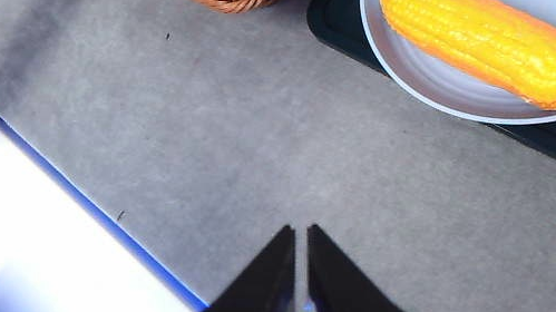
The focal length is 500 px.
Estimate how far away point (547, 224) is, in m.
0.293
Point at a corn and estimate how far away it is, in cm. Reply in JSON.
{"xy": [488, 39], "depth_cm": 28.9}
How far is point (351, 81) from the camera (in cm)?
36.8
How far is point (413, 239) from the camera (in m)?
0.318
